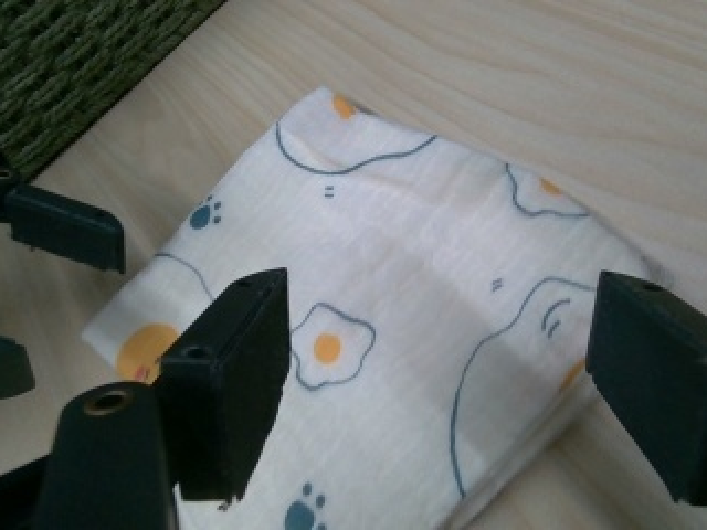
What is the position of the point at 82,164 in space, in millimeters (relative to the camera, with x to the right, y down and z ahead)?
(-153, -57, 286)

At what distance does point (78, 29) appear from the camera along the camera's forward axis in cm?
26.4

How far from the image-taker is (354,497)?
13.3 centimetres

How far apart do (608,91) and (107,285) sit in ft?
0.755

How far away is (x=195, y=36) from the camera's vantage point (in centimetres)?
29.3

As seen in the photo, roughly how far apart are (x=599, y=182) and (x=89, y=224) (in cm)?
17.9

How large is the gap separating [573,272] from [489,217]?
0.101 feet

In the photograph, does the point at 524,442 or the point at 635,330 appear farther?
the point at 524,442

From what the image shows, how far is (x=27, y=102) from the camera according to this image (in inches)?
10.70

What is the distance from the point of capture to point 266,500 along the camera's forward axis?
14.4cm

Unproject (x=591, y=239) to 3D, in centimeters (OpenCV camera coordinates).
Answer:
(6.6, -0.7, 12.7)

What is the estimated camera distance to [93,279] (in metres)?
0.240

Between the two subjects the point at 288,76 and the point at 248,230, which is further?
the point at 288,76

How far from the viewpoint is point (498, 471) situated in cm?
12.1

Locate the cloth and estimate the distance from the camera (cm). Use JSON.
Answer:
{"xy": [401, 288], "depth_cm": 15.1}

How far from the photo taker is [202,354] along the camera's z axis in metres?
0.069

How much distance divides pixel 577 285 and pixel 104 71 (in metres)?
0.280

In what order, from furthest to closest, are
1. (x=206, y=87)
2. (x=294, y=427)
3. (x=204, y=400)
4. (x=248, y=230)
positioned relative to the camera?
(x=206, y=87) > (x=248, y=230) > (x=294, y=427) > (x=204, y=400)
